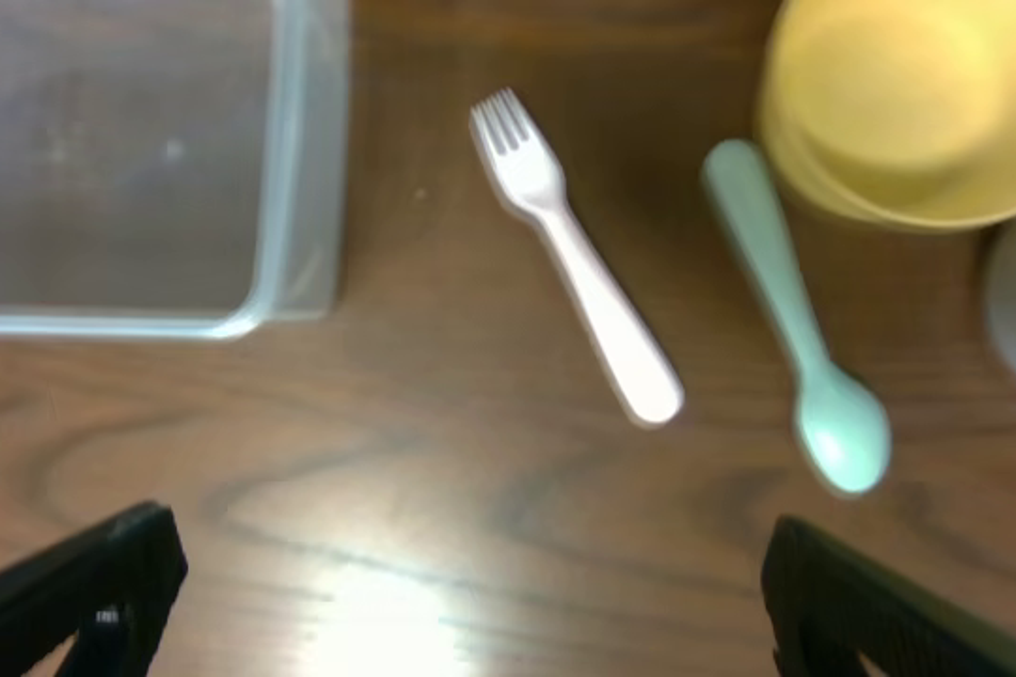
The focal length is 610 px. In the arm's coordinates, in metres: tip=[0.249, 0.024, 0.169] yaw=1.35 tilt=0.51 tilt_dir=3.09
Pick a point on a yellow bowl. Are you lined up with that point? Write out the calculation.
Yellow bowl: at (917, 85)
Spot straight below the gripper: (502, 443)
Gap right in the picture: about 0.179 m
Gap up in the picture: about 0.156 m
Picture right, in the arm's axes = (cos(yaw), sin(yaw)) = (cos(1.35), sin(1.35)) = (0.219, 0.976)
Picture up, in the arm's axes = (-sin(yaw), cos(yaw)) = (-0.976, 0.219)
Move = gap right * picture right + gap up * picture up = 0.179 * (0.219, 0.976) + 0.156 * (-0.976, 0.219) = (-0.113, 0.209) m
New position = tip + move = (0.249, 0.024) + (-0.113, 0.209) = (0.136, 0.233) m
Length of the move = sqrt((-0.113)^2 + 0.209^2) = 0.238 m
Lined up (within 0.02 m)? 0.238 >= 0.02, so no
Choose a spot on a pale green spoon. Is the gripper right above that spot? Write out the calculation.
Pale green spoon: at (841, 425)
Spot straight below the gripper: (502, 443)
Gap right in the picture: about 0.142 m
Gap up in the picture: about 0.009 m
Picture right, in the arm's axes = (cos(yaw), sin(yaw)) = (cos(1.35), sin(1.35)) = (0.219, 0.976)
Picture up, in the arm's axes = (-sin(yaw), cos(yaw)) = (-0.976, 0.219)
Move = gap right * picture right + gap up * picture up = 0.142 * (0.219, 0.976) + 0.009 * (-0.976, 0.219) = (0.022, 0.141) m
New position = tip + move = (0.249, 0.024) + (0.022, 0.141) = (0.271, 0.165) m
Length of the move = sqrt(0.022^2 + 0.141^2) = 0.143 m
Lined up (within 0.02 m)? 0.143 >= 0.02, so no
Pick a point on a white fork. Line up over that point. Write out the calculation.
White fork: at (516, 153)
Spot straight below the gripper: (502, 443)
Gap right in the picture: about 0.007 m
Gap up in the picture: about 0.131 m
Picture right, in the arm's axes = (cos(yaw), sin(yaw)) = (cos(1.35), sin(1.35)) = (0.219, 0.976)
Picture up, in the arm's axes = (-sin(yaw), cos(yaw)) = (-0.976, 0.219)
Move = gap right * picture right + gap up * picture up = 0.007 * (0.219, 0.976) + 0.131 * (-0.976, 0.219) = (-0.126, 0.036) m
New position = tip + move = (0.249, 0.024) + (-0.126, 0.036) = (0.123, 0.060) m
Length of the move = sqrt((-0.126)^2 + 0.036^2) = 0.131 m
Lined up to begin with (within 0.02 m)? 0.131 >= 0.02, so no
